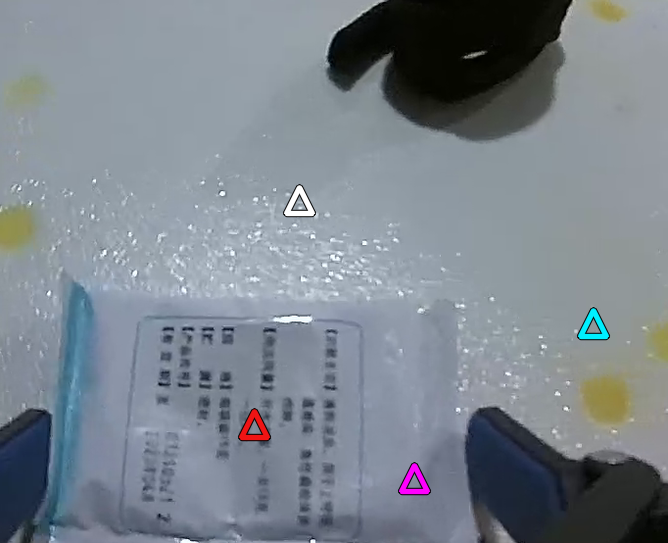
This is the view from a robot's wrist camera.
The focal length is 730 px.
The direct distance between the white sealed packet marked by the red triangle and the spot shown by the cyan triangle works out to 9 cm.
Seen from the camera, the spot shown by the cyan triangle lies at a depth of 18 cm.
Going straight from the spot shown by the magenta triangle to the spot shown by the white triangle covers 8 cm.
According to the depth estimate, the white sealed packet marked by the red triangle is 16 cm from the camera.
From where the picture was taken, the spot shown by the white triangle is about 19 cm away.
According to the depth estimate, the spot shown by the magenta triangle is 15 cm from the camera.
